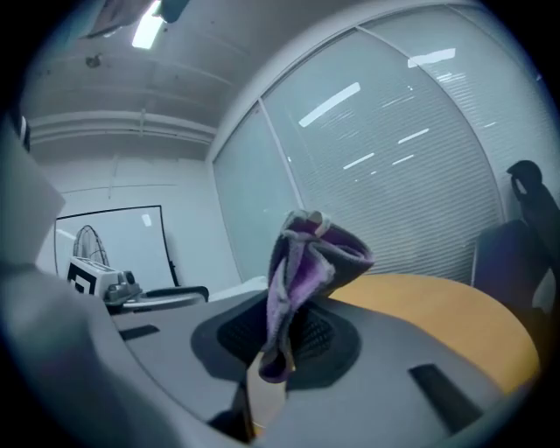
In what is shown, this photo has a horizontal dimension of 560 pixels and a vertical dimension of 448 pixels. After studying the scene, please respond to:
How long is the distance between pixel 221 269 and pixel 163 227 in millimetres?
815

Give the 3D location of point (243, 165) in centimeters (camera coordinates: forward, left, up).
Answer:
(123.7, 37.0, 58.7)

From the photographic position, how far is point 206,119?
142.3cm

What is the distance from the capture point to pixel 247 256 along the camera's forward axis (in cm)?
135.6

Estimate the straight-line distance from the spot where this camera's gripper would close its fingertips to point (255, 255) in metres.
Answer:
1.20

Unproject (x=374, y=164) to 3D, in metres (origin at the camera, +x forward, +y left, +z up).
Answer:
(0.561, -0.478, 0.309)

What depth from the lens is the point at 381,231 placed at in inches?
22.81

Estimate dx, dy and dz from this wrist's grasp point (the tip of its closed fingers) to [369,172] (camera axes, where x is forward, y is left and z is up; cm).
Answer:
(47.6, -46.6, 31.9)

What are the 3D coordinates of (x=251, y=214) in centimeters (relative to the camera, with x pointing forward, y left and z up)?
(122.5, 27.3, 9.0)

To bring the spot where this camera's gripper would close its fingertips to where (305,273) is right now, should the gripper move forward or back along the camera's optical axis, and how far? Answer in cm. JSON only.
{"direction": "back", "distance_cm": 3.8}

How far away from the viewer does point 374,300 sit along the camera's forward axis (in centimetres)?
40.7

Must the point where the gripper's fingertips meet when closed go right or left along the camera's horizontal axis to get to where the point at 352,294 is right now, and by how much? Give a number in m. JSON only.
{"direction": "right", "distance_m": 0.334}

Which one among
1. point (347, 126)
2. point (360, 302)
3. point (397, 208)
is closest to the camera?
point (360, 302)

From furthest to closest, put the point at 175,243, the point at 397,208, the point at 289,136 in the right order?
the point at 175,243, the point at 289,136, the point at 397,208

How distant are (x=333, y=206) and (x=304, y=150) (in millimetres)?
418

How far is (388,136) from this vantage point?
19.18 inches

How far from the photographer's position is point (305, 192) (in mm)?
841

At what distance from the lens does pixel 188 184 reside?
158.2cm

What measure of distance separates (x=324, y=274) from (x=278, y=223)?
0.96 metres

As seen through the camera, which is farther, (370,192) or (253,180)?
(253,180)

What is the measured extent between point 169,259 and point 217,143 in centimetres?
158.5

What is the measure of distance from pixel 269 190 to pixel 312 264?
1.03m

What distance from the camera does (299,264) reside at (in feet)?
0.23

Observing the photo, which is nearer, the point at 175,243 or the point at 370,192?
the point at 370,192

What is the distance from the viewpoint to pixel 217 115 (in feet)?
4.89

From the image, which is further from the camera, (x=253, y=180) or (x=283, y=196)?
(x=253, y=180)

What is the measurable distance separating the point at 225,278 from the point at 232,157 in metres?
1.44
